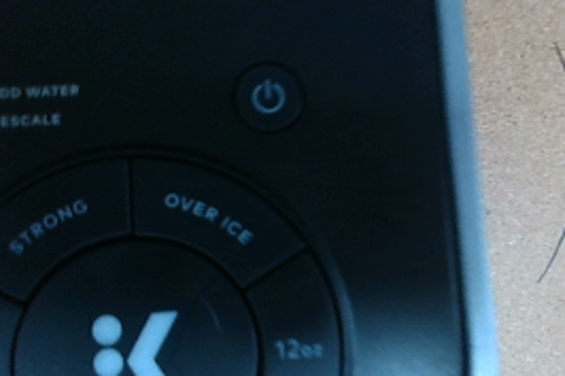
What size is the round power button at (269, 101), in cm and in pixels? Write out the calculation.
True span ~ 1.2 cm
Opposite edges: (269, 64), (269, 130)
Span in the image = 130 - 64 = 66 px
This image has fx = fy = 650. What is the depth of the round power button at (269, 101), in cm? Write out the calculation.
Distance from the camera = focal length * true span / span in the image = 650 * 1.2 / 66 = 11.8 cm
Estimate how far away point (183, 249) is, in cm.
10.8
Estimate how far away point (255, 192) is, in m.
0.110
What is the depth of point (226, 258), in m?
0.108
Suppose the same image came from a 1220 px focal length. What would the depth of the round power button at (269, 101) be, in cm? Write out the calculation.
Distance from the camera = focal length * true span / span in the image = 1220 * 1.2 / 66 = 22.2 cm
